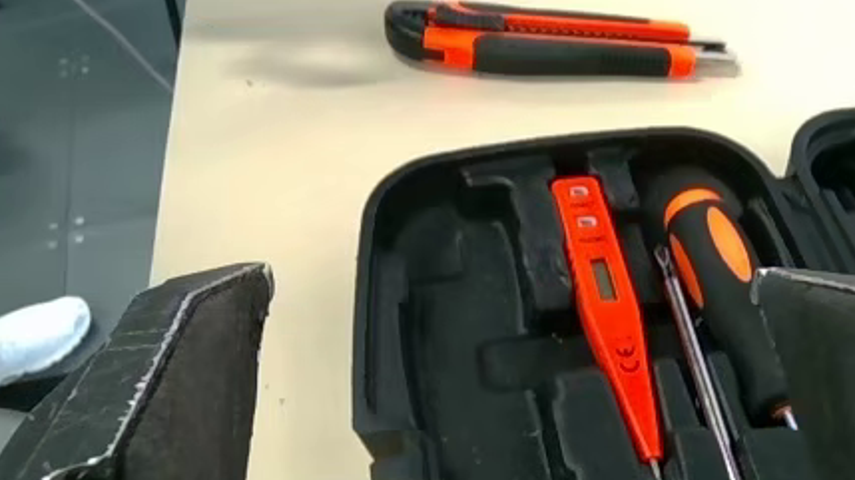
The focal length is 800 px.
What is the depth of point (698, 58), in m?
0.34
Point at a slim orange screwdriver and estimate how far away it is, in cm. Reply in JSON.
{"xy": [602, 299], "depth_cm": 24.5}
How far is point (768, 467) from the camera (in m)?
0.21
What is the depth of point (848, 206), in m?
0.27
